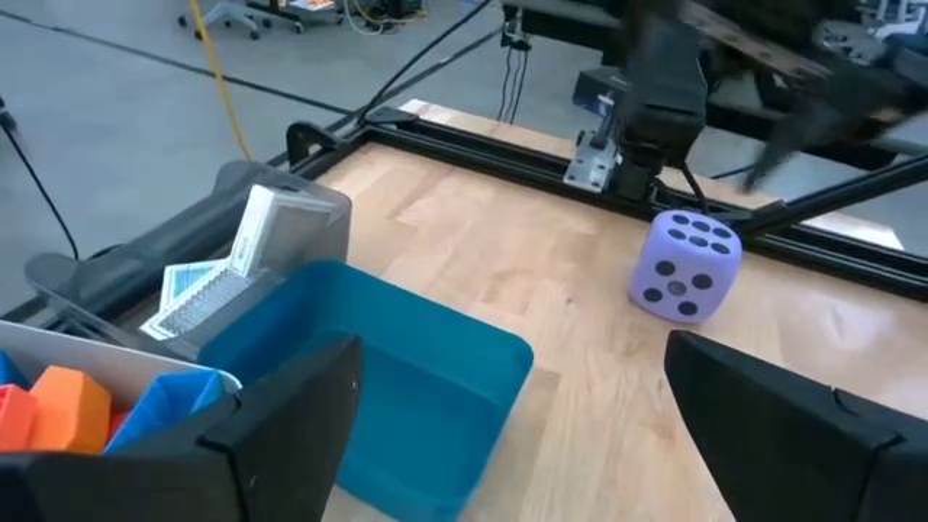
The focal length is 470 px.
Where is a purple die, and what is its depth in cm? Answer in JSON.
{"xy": [685, 261], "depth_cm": 41.4}
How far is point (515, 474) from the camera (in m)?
0.316
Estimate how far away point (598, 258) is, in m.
0.516
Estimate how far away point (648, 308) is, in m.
0.453
